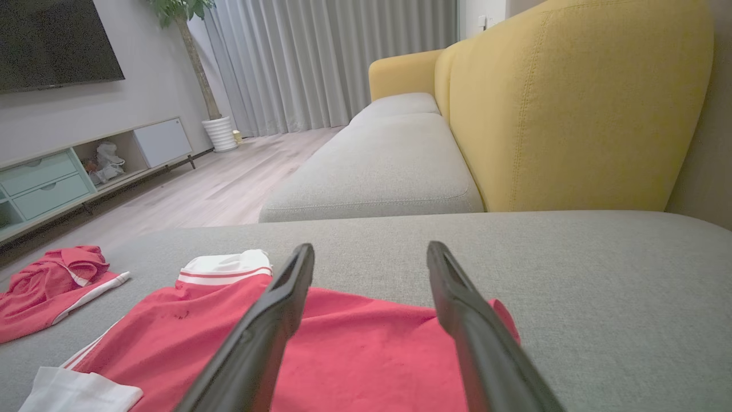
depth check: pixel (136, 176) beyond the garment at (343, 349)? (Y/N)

Y

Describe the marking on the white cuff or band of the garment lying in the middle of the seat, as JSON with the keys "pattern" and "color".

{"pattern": "stripe", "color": "red"}

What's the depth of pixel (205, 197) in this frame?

About 195cm

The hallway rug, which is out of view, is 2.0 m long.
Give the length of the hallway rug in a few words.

2.0 m long

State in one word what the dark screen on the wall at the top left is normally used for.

Watching

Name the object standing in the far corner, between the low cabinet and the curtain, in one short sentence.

It is a tall potted plant in a white pot.

